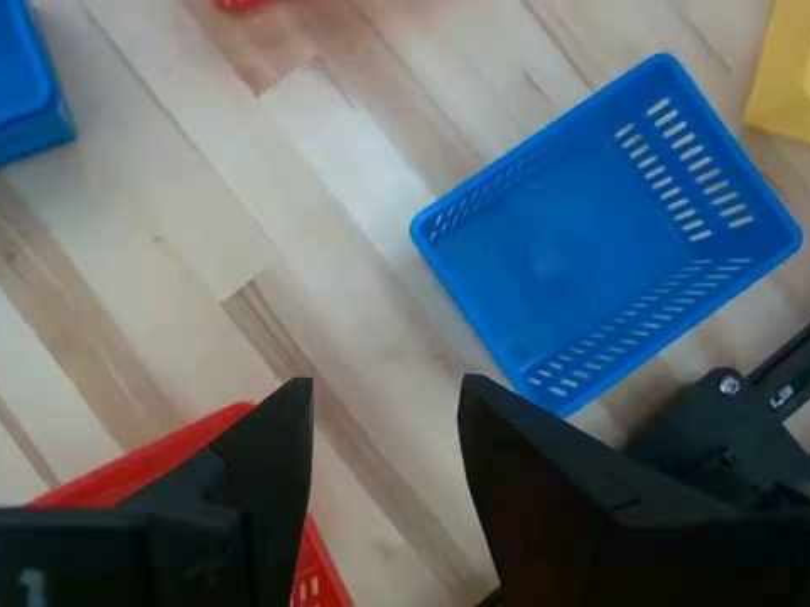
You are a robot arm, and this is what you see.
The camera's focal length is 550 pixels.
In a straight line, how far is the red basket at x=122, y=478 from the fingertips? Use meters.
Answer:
Around 0.226 m, I'd say.
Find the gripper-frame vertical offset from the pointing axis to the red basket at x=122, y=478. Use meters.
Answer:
Move the gripper 0.128 m down.
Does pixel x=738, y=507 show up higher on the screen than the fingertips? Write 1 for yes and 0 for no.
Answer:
0.
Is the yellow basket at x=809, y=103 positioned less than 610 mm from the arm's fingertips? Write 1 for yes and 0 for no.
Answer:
1
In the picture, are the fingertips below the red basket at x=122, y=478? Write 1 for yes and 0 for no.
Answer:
0.
